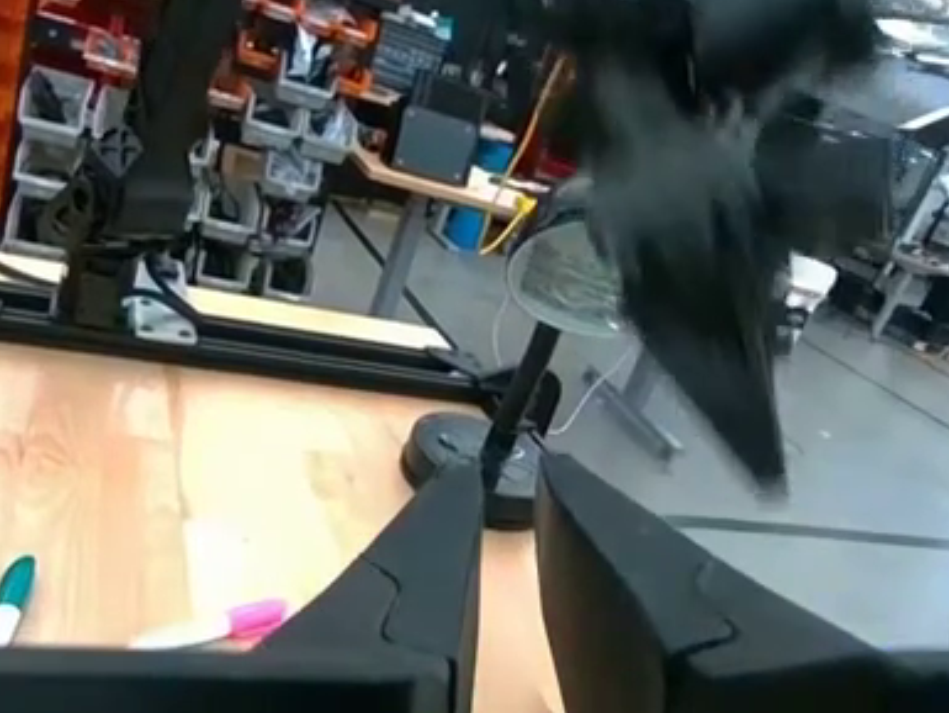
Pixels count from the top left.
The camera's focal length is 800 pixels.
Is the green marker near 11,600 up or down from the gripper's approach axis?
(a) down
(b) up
a
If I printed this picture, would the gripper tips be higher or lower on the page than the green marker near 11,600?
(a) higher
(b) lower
a
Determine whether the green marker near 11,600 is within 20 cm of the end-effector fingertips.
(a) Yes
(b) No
b
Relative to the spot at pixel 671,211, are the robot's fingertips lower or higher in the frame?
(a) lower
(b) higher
a
